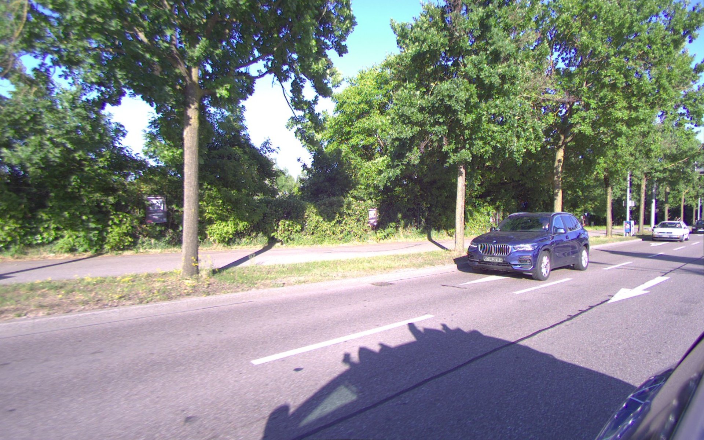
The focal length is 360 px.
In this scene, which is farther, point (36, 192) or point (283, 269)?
point (36, 192)

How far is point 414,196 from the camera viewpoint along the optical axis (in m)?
20.0

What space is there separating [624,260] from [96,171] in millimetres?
17538

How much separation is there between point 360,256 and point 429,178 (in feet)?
25.7

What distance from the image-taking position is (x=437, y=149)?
659 inches

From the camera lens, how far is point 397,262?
37.3 ft

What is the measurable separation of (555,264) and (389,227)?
9485 millimetres

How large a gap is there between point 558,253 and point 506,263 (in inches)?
63.3

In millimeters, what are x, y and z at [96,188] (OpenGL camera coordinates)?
(-7512, 785, -10911)

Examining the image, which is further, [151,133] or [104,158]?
[151,133]

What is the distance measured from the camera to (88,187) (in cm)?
1035

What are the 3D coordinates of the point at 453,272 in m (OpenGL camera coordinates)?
(3.03, -1.56, -10.42)

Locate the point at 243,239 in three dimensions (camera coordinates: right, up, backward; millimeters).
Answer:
(-3918, -872, -13749)

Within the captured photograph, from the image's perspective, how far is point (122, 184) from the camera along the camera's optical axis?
36.6ft

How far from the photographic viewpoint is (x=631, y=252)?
1607cm

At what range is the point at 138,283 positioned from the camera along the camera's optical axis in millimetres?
7283

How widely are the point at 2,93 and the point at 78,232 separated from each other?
4.69 m

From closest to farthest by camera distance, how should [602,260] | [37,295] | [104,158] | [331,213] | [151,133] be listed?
[37,295]
[104,158]
[151,133]
[602,260]
[331,213]

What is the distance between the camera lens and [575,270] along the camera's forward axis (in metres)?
10.5

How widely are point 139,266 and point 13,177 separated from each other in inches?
200

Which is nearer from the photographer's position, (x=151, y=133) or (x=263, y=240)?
(x=151, y=133)

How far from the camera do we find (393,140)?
464 inches

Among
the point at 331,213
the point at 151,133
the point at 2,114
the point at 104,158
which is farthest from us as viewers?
the point at 331,213
